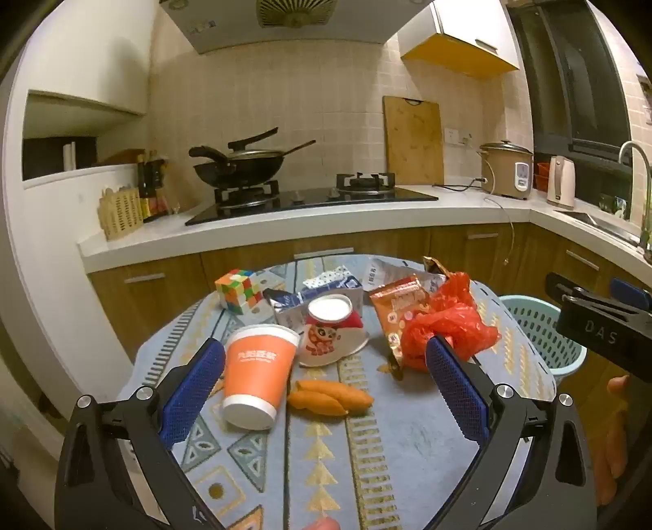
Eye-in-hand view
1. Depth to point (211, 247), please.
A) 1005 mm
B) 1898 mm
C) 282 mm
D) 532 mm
D
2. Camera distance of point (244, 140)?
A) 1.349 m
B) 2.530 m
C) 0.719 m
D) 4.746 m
C
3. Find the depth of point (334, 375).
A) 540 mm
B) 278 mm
B
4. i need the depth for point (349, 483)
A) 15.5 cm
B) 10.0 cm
A
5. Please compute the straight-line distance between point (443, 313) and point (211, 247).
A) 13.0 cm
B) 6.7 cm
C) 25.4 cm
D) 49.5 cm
D
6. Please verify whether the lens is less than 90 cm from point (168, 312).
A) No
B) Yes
B
